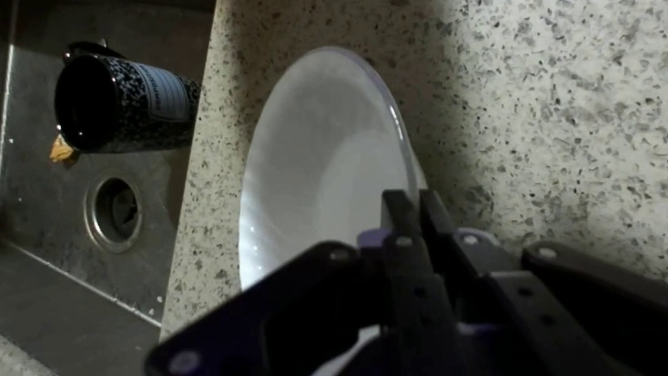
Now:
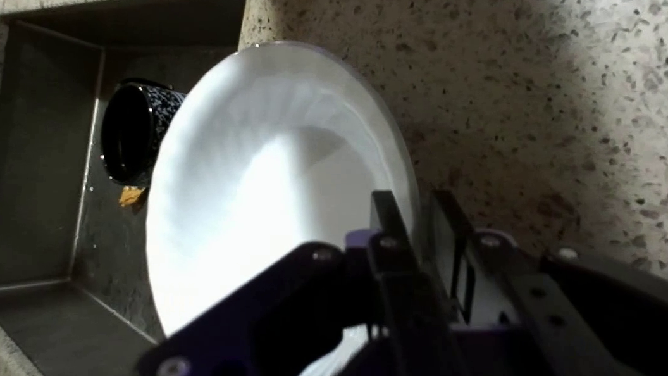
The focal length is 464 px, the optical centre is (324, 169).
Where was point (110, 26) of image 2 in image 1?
out of view
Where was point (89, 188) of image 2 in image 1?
[8, 140]
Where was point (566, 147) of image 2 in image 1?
[487, 153]
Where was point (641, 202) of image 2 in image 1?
[532, 195]
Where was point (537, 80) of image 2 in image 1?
[470, 102]
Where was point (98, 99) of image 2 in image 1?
[13, 45]
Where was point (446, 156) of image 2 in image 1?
hidden
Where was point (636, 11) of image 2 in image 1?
[540, 61]
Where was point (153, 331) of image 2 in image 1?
[95, 281]
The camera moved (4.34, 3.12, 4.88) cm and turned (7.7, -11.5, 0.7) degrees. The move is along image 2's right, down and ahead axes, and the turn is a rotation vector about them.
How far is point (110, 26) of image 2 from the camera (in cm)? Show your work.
In image 1: out of view, so can't triangulate
Estimated depth: about 55.7 cm
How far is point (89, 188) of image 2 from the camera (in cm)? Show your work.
In image 1: (8, 140)
Lens distortion: small
With the camera's turn undone = (8, 140) rotated by (-7.7, 11.5, -0.7) degrees = (129, 205)
Shift in x = 129 - 89 = 40 px
Pixels from centre = 129 - 324 = -195 px
Depth = (focal length * move right - pixels from centre * move ahead) / shift = (464 * 4.34 - (-195) * 4.88) / 40 = (2013.76 - (-951.6)) / 40 = 2965.36 / 40 = 74.1 cm
